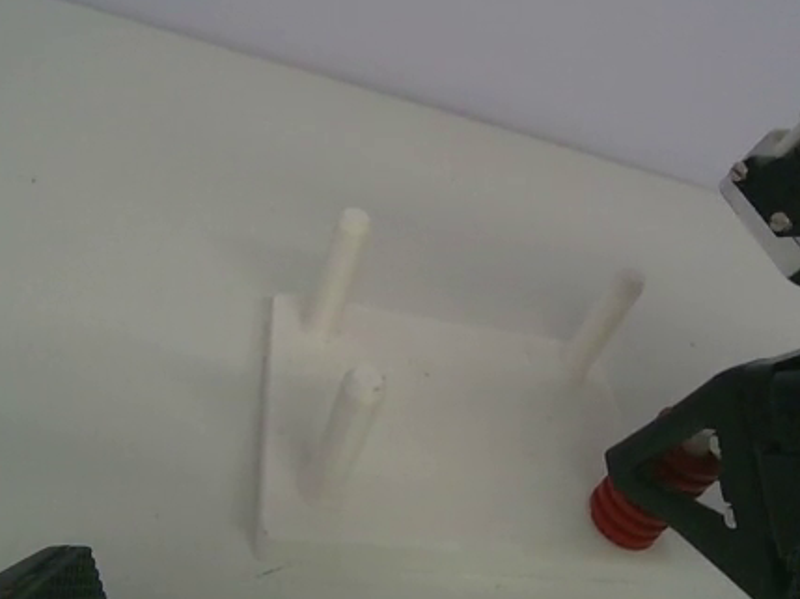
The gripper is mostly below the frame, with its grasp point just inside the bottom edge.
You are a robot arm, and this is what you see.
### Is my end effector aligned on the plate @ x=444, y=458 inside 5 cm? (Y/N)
N

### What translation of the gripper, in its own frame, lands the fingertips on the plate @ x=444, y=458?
0.4 cm to the right, 9.1 cm down and 16.2 cm forward

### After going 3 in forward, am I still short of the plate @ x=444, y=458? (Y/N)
Y

